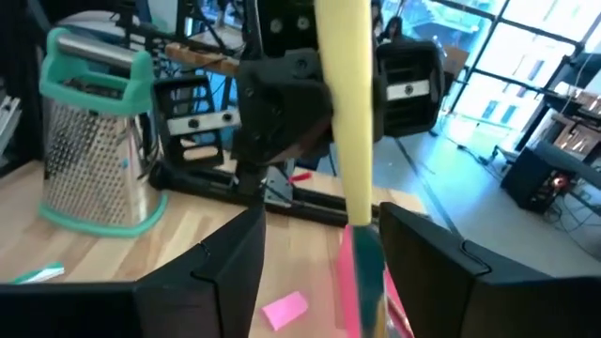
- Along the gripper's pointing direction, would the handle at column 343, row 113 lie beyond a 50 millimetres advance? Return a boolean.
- false
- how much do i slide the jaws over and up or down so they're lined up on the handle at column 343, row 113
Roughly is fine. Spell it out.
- six millimetres right and thirty-four millimetres up
